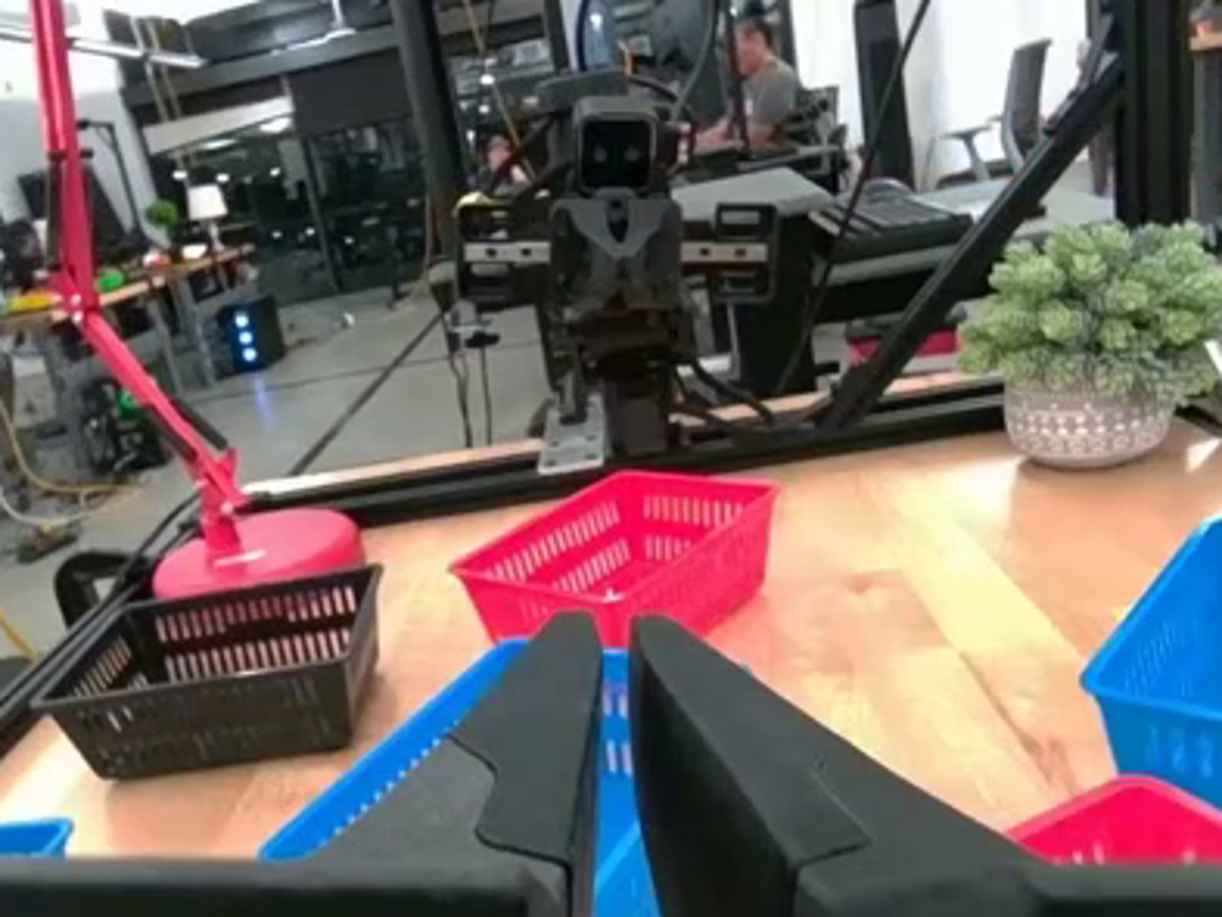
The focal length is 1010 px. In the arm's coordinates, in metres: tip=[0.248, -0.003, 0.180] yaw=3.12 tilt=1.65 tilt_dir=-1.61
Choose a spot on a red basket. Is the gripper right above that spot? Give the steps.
Red basket: pixel (1136, 822)
Spot straight below the gripper: below the image
Offset right in the image ≈ 0.132 m
Offset up in the image ≈ 0.133 m
Image right, in the arm's axes = (cos(yaw), sin(yaw)) = (cos(3.12), sin(3.12)) = (-1.000, 0.022)
Image up, in the arm's axes = (-sin(yaw), cos(yaw)) = (-0.022, -1.000)
Move = offset right * image right + offset up * image up = 0.132 * (-1.000, 0.022) + 0.133 * (-0.022, -1.000) = (-0.135, -0.130) m
Goal = tip + move = (0.248, -0.003) + (-0.135, -0.130) = (0.113, -0.133) m
Length of the move = sqrt((-0.135)^2 + (-0.130)^2) = 0.187 m
Lined up (within 0.02 m)? 0.187 >= 0.02, so no
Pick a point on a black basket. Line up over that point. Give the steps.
Black basket: pixel (216, 682)
Spot straight below the gripper: below the image
Offset right in the image ≈ -0.173 m
Offset up in the image ≈ 0.320 m
Image right, in the arm's axes = (cos(yaw), sin(yaw)) = (cos(3.12), sin(3.12)) = (-1.000, 0.022)
Image up, in the arm's axes = (-sin(yaw), cos(yaw)) = (-0.022, -1.000)
Move = offset right * image right + offset up * image up = -0.173 * (-1.000, 0.022) + 0.320 * (-0.022, -1.000) = (0.166, -0.324) m
Goal = tip + move = (0.248, -0.003) + (0.166, -0.324) = (0.414, -0.327) m
Length of the move = sqrt(0.166^2 + (-0.324)^2) = 0.364 m
Lined up to begin with (within 0.02 m)? 0.364 >= 0.02, so no
